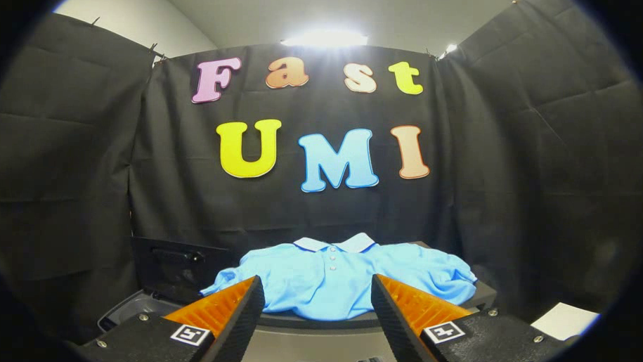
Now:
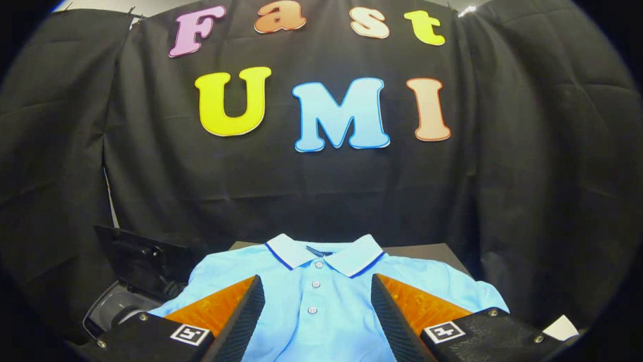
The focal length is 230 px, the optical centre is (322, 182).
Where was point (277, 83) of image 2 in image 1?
[286, 134]
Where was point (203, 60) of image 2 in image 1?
[223, 108]
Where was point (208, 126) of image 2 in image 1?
[227, 169]
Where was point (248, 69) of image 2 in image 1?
[262, 120]
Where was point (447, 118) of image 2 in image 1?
[425, 158]
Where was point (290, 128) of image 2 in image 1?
[297, 173]
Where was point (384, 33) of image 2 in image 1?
[372, 87]
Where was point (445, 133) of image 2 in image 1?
[424, 171]
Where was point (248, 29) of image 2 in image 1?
[261, 83]
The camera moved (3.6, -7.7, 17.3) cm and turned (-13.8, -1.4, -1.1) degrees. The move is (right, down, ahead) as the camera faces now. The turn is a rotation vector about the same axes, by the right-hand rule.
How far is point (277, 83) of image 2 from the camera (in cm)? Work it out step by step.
Match in image 1: (286, 134)
Lens distortion: too large to triangulate
Depth ≈ 82.6 cm
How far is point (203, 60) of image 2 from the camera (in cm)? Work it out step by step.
Match in image 1: (223, 108)
Lens distortion: too large to triangulate
Depth ≈ 76.9 cm
